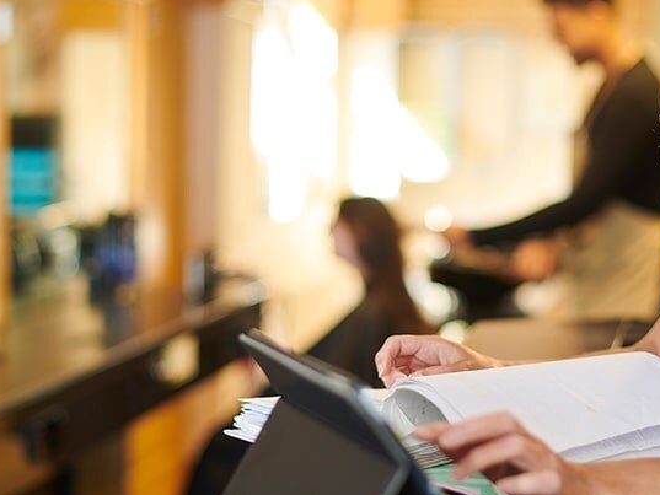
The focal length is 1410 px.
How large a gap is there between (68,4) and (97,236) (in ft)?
2.31

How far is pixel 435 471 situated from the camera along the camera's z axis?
121 cm

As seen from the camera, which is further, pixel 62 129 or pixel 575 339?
pixel 62 129

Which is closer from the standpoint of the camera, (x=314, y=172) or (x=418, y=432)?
(x=418, y=432)

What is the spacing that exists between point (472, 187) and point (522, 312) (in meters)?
3.30

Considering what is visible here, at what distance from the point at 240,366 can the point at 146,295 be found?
577 mm

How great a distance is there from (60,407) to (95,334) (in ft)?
2.12

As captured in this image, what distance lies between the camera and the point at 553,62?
26.0 feet

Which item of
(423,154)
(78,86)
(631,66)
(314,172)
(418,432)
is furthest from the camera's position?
(423,154)

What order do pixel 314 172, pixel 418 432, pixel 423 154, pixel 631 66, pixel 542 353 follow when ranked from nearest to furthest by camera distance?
pixel 418 432 → pixel 542 353 → pixel 631 66 → pixel 314 172 → pixel 423 154

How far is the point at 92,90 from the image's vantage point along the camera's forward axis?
424 centimetres

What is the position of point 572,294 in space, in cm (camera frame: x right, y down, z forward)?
(67, 13, 391)

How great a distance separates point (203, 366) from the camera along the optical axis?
3944 millimetres

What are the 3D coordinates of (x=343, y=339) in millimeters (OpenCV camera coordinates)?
(31, 210, 3229)

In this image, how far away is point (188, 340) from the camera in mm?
3915

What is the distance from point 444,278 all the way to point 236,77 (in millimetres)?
1316

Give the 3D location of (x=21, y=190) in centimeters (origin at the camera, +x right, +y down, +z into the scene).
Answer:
(-79, -15, 378)

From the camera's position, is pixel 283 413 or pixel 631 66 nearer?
pixel 283 413

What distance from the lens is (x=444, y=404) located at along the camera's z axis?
1176 mm

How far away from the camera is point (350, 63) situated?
24.4 ft

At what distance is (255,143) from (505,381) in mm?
4167

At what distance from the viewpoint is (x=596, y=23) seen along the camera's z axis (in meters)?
3.65

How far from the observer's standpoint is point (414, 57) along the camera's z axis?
7.80 metres
